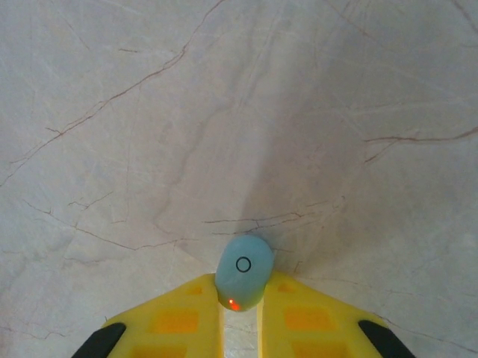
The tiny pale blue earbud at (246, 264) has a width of 0.014 m.
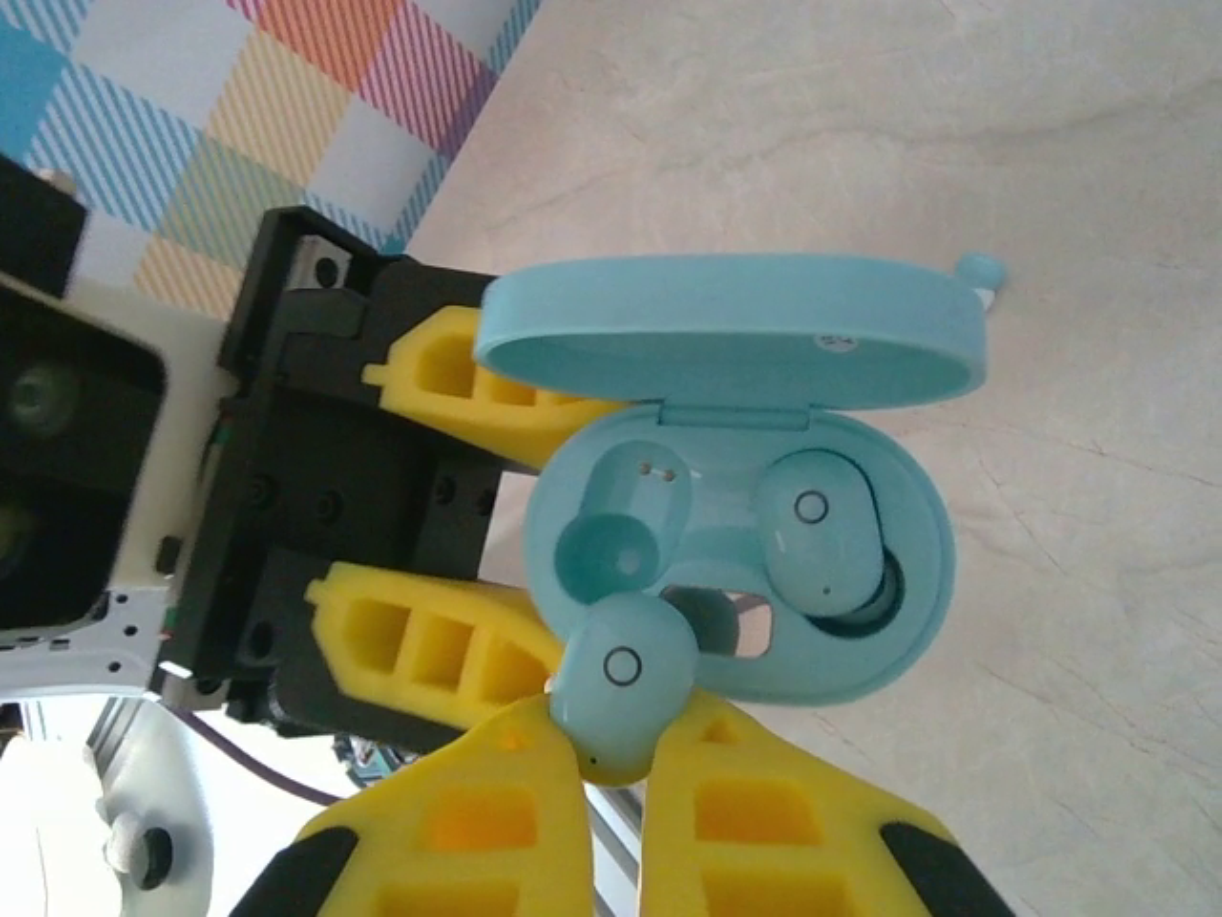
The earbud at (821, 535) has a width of 0.014 m.
